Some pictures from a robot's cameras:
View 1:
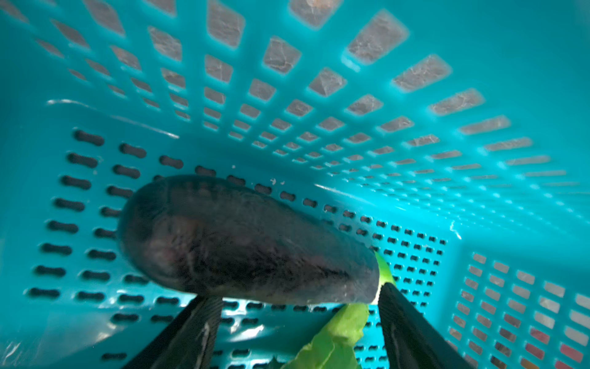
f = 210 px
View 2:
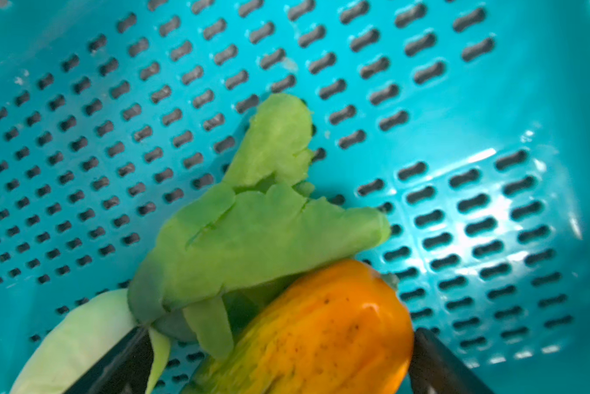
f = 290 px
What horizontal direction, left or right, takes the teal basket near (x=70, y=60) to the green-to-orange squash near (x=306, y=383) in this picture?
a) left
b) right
b
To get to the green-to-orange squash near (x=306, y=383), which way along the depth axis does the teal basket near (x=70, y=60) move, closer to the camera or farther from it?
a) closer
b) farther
a
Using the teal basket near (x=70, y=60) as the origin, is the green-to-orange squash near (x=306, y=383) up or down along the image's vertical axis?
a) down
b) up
a
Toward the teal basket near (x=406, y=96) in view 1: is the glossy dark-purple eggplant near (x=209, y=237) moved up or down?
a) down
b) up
b
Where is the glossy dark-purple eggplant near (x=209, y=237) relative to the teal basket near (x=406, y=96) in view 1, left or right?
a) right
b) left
b
